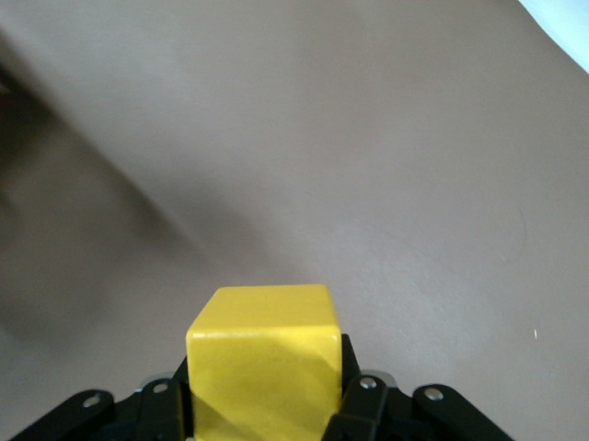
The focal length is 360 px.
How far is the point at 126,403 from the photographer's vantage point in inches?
4.44

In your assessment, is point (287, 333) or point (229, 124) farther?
point (229, 124)

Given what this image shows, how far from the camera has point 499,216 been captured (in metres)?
0.32

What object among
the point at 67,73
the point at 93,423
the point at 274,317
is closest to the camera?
the point at 93,423

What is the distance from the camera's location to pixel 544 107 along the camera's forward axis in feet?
1.05

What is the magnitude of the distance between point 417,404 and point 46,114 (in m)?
0.37

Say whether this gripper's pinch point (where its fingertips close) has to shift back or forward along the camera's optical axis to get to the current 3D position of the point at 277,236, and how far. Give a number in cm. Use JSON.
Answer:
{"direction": "forward", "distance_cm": 15.5}

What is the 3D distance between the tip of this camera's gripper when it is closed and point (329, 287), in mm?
160

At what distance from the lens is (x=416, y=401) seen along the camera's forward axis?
0.11 m

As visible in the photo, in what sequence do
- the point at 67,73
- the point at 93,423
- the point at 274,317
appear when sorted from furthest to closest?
the point at 67,73
the point at 274,317
the point at 93,423

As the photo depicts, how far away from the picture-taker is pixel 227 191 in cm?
31.8

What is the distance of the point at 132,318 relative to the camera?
1.040 ft

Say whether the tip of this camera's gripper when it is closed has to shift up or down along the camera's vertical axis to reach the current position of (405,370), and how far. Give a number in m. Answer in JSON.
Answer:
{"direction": "down", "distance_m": 0.075}

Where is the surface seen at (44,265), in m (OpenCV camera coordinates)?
(-0.226, 0.039, 0.316)

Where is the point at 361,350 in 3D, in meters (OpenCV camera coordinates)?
(0.058, 0.116, 0.319)

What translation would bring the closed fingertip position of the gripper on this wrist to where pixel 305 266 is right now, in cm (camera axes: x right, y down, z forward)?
(1.8, -2.0, 15.5)

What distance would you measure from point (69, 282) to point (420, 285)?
31.5 centimetres

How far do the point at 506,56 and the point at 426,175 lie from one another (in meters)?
0.13

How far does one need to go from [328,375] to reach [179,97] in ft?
0.93

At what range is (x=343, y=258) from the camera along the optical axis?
319 mm

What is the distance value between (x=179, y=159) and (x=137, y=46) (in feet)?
0.36

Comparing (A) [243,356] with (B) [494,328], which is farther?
(B) [494,328]

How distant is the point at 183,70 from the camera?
31.7 centimetres

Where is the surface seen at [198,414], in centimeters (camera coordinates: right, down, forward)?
(-3.3, 6.4, 11.7)

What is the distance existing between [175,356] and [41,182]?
19.7cm

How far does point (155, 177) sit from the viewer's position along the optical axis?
317 millimetres
